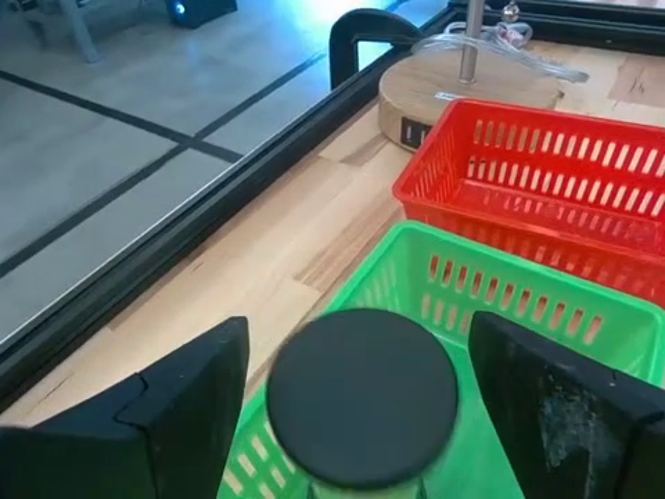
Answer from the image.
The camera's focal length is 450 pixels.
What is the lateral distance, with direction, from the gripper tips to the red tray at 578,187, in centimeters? right 15.0
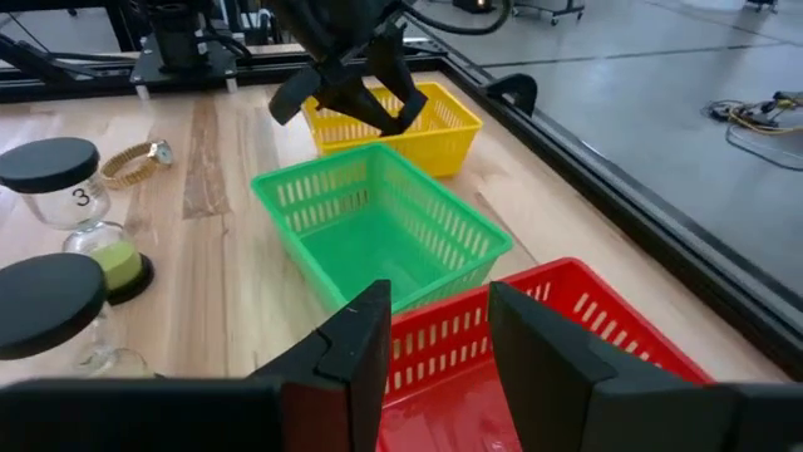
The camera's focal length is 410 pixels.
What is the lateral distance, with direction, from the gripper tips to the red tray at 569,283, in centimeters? right 8.8
